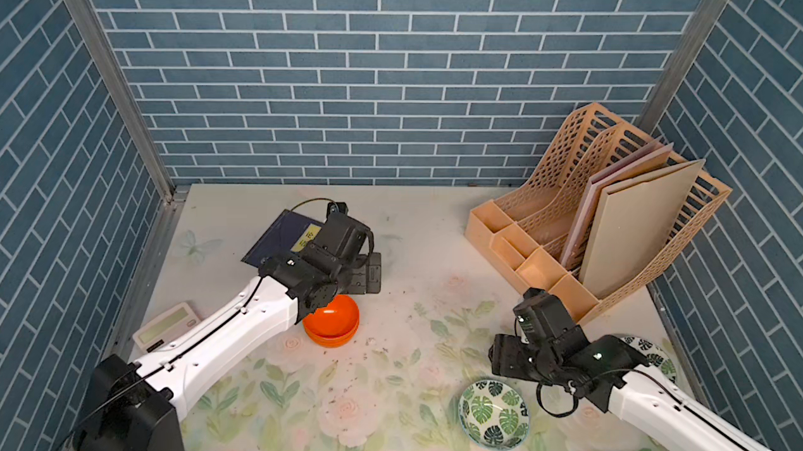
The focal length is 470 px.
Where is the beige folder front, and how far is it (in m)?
(637, 217), 1.037 m
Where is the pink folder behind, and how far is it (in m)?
(574, 250), 0.939 m
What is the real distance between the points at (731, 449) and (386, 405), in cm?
54.0
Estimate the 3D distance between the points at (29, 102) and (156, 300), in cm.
45.3
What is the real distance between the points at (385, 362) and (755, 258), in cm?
68.3
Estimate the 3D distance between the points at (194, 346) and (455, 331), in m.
0.62
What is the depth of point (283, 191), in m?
1.24
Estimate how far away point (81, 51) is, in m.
0.92
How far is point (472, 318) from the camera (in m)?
0.99
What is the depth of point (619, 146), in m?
1.02
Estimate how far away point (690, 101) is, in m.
0.97
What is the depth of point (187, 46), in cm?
96.4
